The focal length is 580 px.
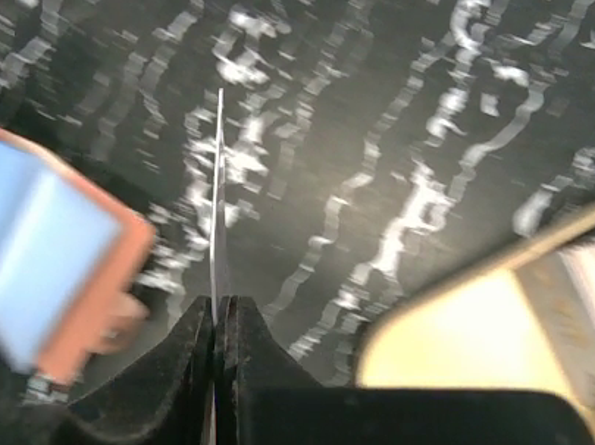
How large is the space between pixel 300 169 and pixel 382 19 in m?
0.095

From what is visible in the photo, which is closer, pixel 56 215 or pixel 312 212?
pixel 56 215

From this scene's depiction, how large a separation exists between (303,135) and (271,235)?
2.33 inches

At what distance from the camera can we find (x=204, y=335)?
10.9cm

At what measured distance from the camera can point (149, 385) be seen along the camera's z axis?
8.3 centimetres

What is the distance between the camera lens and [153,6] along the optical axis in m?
0.335

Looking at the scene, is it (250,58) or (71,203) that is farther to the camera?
(250,58)

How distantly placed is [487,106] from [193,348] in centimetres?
27.1

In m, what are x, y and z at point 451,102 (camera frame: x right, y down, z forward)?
(0.084, -0.066, 0.328)

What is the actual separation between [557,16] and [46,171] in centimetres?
28.6

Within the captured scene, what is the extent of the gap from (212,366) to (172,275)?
0.778ft

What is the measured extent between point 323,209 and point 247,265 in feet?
0.175

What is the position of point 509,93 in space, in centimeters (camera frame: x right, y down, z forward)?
(11.5, -7.0, 32.7)

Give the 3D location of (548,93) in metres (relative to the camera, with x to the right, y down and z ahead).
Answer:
(0.136, -0.070, 0.326)

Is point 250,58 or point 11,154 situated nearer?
point 11,154

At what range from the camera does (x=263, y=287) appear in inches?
12.88

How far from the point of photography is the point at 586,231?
0.280 meters

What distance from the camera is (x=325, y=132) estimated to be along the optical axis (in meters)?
0.329

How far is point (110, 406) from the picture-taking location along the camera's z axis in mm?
73

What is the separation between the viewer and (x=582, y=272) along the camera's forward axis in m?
0.264

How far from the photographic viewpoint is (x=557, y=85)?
0.326 metres
